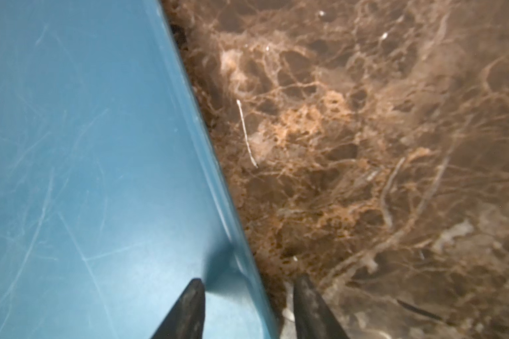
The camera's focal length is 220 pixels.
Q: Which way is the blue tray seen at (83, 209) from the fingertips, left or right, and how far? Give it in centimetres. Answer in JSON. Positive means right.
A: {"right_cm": -8.3}
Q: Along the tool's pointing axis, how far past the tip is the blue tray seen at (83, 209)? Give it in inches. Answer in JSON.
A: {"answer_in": 1.0}
